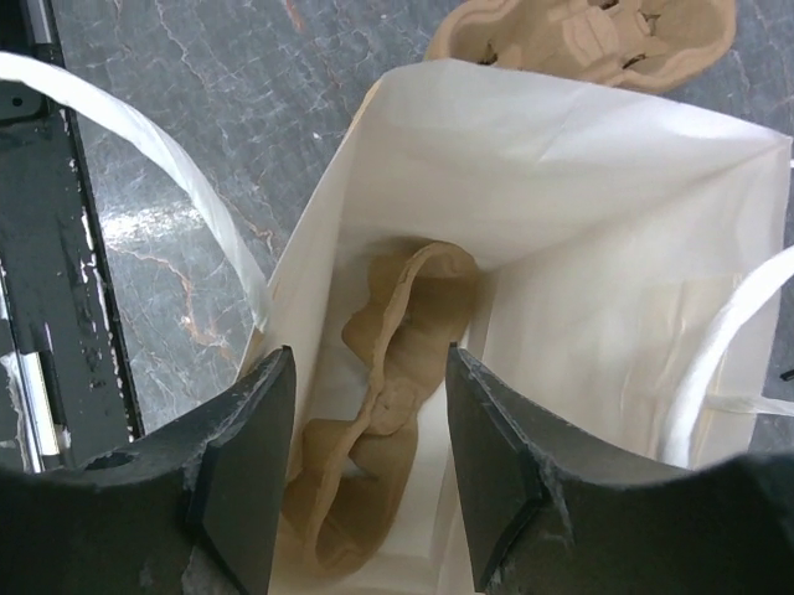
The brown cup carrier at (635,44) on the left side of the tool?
no
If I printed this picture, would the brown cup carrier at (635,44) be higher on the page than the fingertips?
Yes.
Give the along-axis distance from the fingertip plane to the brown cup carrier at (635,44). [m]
Something like 0.313 m.
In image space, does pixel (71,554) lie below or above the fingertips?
Pixel (71,554) appears below the fingertips in the frame.
